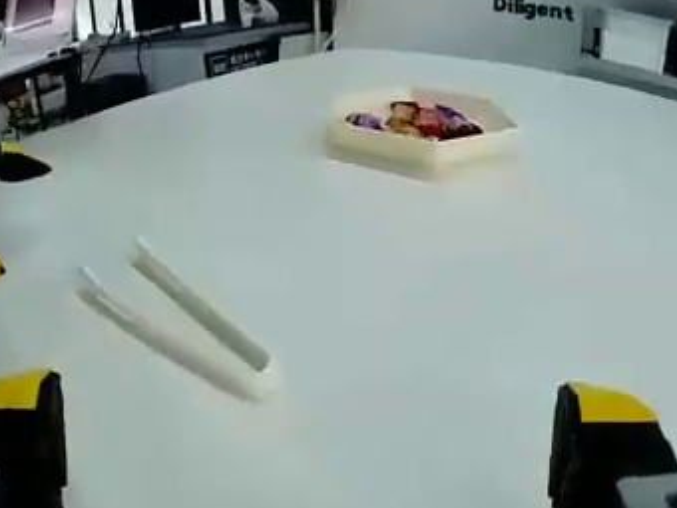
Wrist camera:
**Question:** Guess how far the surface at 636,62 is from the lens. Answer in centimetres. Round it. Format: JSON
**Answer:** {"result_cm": 152}

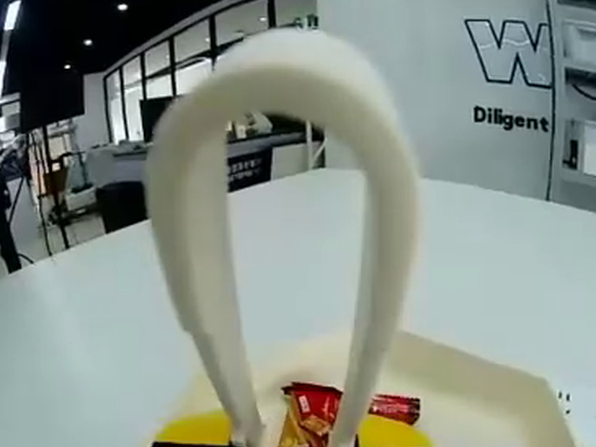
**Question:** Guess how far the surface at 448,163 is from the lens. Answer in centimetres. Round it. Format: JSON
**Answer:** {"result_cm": 223}

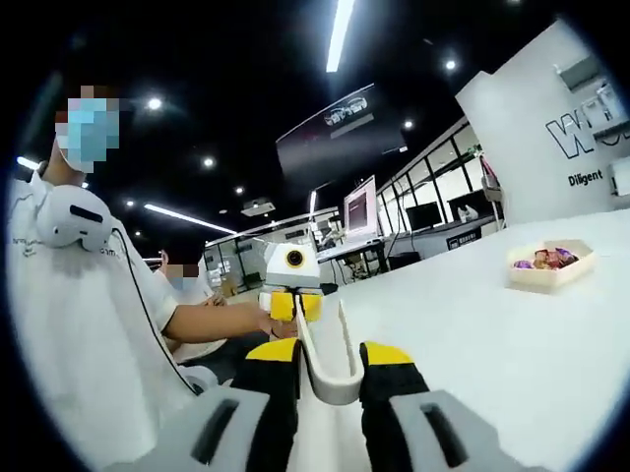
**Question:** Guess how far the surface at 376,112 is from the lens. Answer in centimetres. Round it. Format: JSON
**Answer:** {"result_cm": 68}

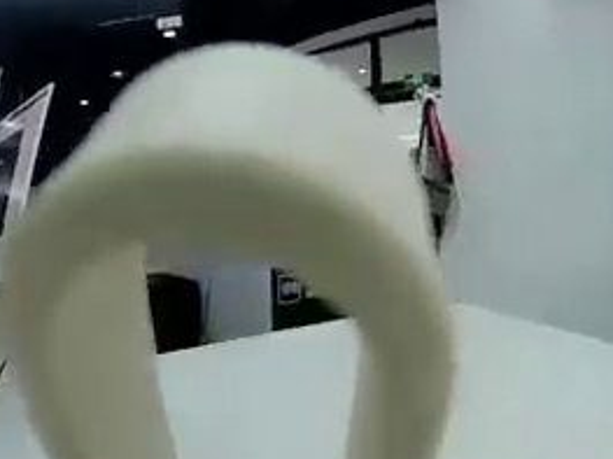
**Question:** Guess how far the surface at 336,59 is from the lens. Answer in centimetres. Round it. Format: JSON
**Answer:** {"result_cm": 395}

